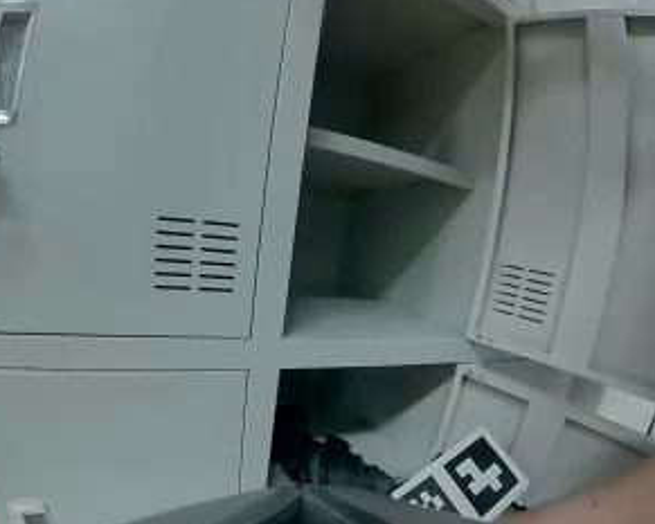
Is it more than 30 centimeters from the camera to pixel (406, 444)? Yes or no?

yes

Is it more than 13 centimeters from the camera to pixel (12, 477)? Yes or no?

yes

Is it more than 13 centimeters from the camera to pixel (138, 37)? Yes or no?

yes

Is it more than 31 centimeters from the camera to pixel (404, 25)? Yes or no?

yes

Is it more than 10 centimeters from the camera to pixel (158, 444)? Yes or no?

yes

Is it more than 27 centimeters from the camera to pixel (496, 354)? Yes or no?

yes

